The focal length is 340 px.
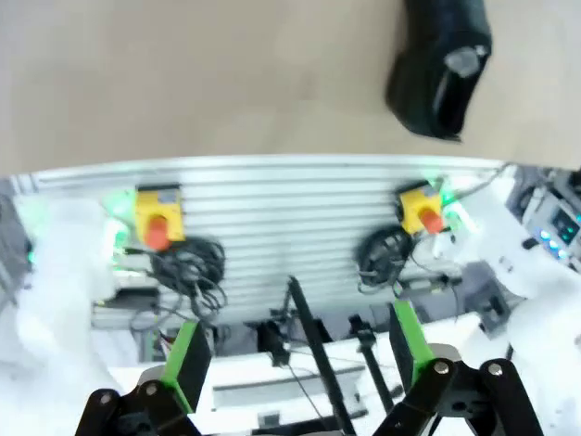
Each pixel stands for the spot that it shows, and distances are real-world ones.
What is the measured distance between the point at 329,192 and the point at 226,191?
0.608 feet

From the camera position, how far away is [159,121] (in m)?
0.33

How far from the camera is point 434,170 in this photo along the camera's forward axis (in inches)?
24.79

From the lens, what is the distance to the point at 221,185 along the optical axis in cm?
55.1

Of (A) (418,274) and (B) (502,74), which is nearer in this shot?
(B) (502,74)

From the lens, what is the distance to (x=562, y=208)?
6.200 feet

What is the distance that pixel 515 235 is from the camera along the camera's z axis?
1.851 feet

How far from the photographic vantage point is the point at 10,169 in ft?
0.98

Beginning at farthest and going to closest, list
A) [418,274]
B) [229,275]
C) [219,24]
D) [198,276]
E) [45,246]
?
1. [418,274]
2. [229,275]
3. [198,276]
4. [45,246]
5. [219,24]

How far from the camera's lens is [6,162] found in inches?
11.50

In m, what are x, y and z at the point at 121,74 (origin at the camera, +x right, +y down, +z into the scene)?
(-0.166, -0.141, 0.282)

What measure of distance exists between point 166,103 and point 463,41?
0.950ft

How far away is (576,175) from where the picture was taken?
1.70 meters

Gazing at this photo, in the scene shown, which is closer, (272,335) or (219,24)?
(219,24)

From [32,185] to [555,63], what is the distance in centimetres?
86.9

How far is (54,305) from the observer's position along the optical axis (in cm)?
34.8

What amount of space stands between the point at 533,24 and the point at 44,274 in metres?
0.76

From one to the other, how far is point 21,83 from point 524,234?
828mm

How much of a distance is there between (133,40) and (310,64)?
0.590ft

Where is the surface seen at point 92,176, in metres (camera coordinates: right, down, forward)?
(-0.315, -0.067, 0.468)

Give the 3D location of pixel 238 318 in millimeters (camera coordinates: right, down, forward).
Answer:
(-128, 247, 796)

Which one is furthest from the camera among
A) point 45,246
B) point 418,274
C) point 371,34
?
point 418,274

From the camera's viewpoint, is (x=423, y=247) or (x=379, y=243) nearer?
(x=379, y=243)
